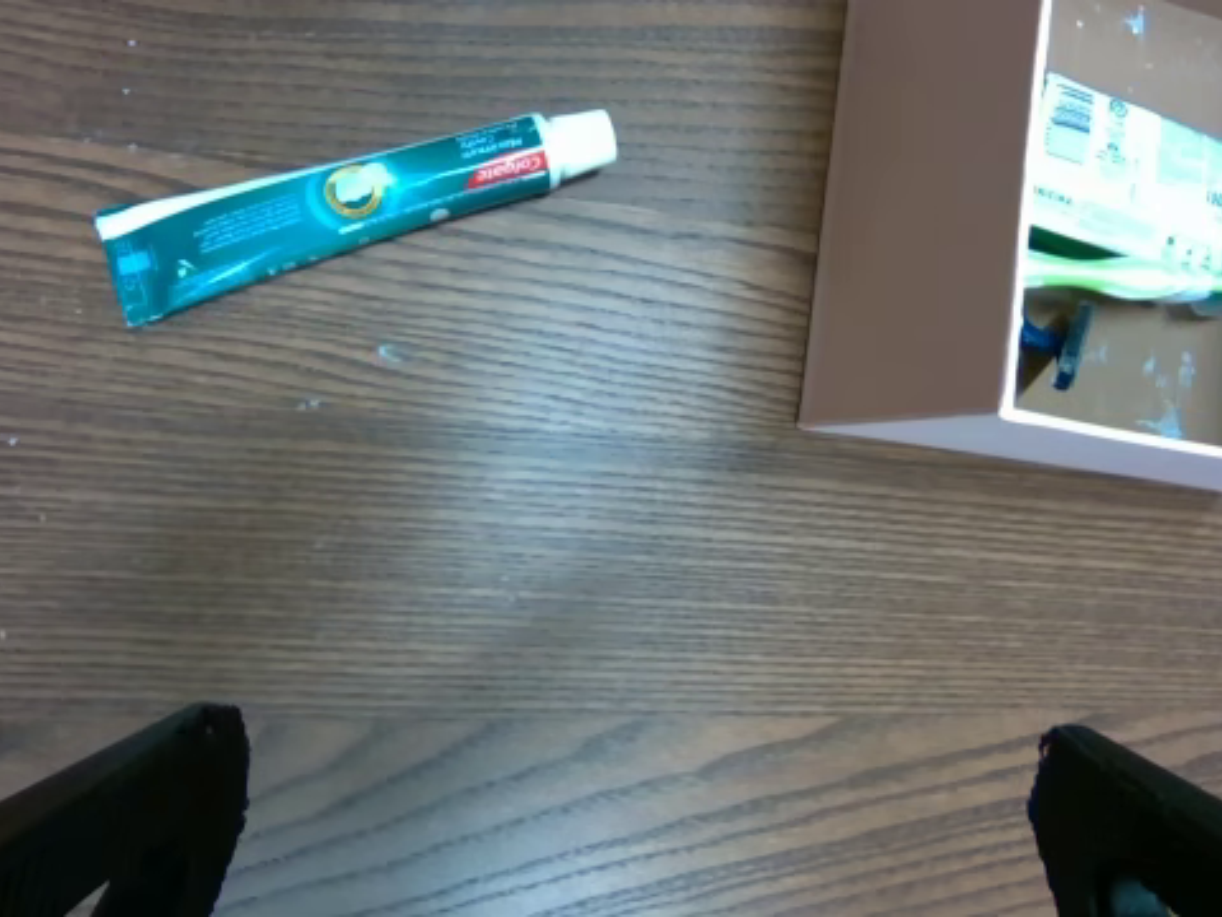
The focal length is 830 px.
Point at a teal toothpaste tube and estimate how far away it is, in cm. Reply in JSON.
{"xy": [199, 243], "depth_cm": 22.6}
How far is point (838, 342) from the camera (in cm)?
25.7
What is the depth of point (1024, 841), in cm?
30.3
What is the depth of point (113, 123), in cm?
23.1
